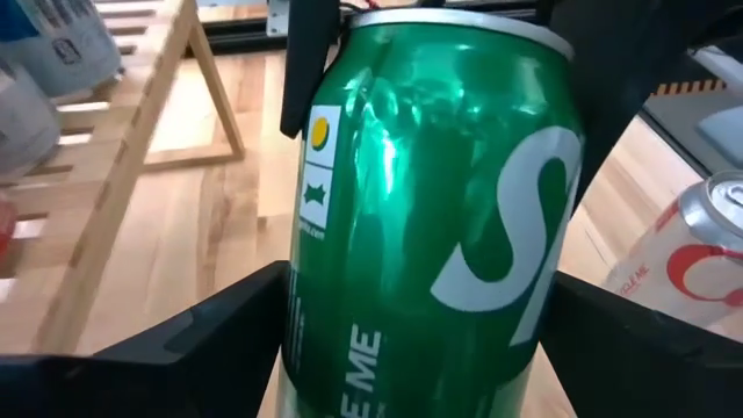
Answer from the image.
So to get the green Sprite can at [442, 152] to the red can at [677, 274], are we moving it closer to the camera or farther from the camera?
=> farther
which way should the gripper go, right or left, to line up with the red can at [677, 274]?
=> right
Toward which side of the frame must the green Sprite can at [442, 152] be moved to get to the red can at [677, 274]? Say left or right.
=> right
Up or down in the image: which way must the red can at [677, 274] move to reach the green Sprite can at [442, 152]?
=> up
